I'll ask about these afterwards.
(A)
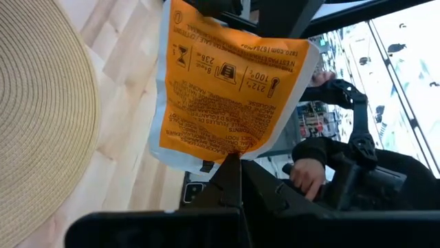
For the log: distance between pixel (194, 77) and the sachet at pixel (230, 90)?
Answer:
1.5 centimetres
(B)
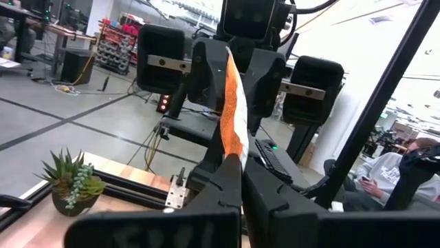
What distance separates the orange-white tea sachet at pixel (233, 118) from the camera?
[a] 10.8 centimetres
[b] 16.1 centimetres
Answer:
a
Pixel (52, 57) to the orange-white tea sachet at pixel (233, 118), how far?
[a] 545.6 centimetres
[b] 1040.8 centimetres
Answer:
a
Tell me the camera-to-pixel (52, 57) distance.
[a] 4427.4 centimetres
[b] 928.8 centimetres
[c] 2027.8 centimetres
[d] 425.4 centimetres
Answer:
d
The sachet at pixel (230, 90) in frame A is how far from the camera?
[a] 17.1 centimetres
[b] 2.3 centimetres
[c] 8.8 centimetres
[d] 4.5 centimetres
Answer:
c
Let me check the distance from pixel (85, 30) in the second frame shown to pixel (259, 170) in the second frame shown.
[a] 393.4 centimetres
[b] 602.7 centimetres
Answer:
b
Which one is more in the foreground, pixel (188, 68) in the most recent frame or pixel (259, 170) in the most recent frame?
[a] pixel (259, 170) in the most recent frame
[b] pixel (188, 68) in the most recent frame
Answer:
a
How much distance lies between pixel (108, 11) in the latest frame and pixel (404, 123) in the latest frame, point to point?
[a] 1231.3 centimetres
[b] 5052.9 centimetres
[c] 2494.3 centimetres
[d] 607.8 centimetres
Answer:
d
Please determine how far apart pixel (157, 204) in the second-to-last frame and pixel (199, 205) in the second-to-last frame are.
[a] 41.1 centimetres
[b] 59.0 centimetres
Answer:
a
